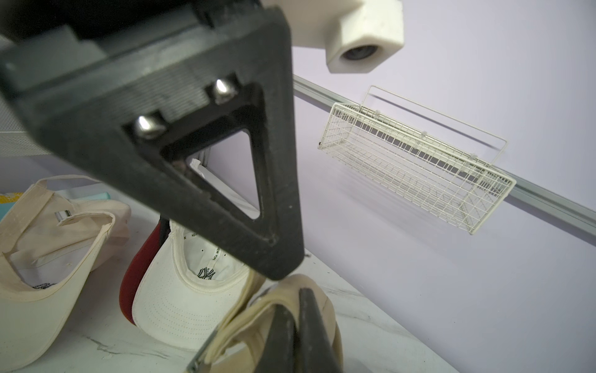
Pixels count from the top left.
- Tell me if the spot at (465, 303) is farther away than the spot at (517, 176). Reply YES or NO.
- YES
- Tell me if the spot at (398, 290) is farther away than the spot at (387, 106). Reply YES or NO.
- YES
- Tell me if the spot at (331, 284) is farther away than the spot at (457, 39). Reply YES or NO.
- YES
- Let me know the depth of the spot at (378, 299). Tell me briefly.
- 55.6 cm from the camera.
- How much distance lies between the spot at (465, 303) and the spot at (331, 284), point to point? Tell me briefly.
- Estimated: 29.1 cm.
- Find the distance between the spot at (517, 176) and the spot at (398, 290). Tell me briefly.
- Estimated: 33.4 cm.
